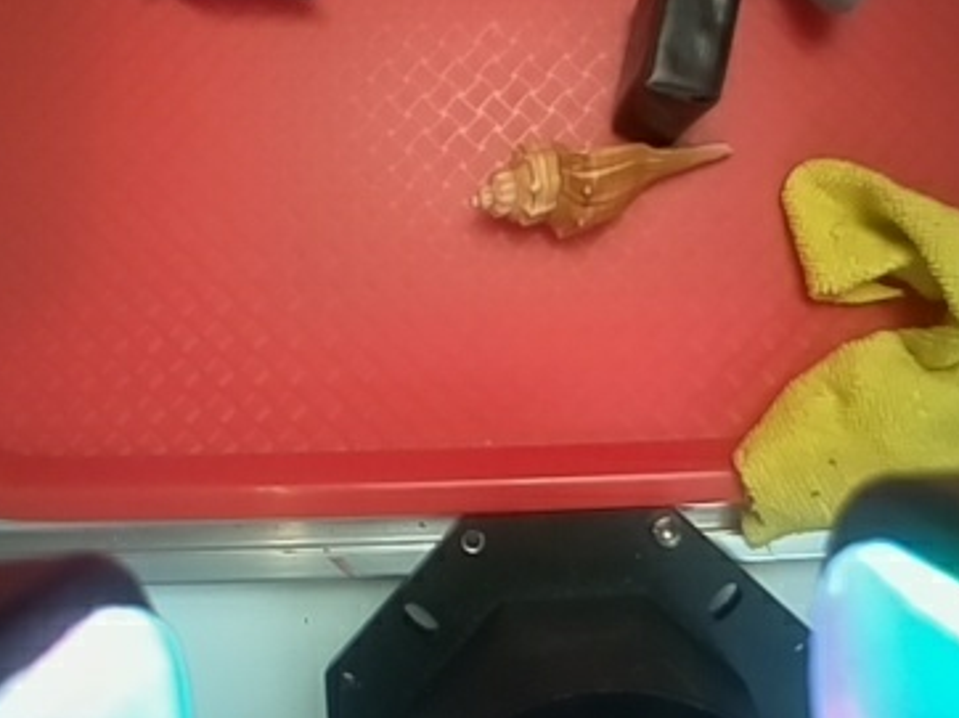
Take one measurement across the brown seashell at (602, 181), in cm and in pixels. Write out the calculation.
Actual size ≈ 2.4 cm
Edges: (602, 147), (602, 226)
Apparent size = 226 - 147 = 79 px
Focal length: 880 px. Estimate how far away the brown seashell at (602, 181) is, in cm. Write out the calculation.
Depth = focal length · actual size / apparent size = 880 · 2.4 / 79 = 26.7 cm
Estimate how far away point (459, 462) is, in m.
0.270
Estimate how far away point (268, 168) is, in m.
0.280
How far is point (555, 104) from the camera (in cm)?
28.3
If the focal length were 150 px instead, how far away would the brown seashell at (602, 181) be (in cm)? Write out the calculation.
Depth = focal length · actual size / apparent size = 150 · 2.4 / 79 = 4.6 cm
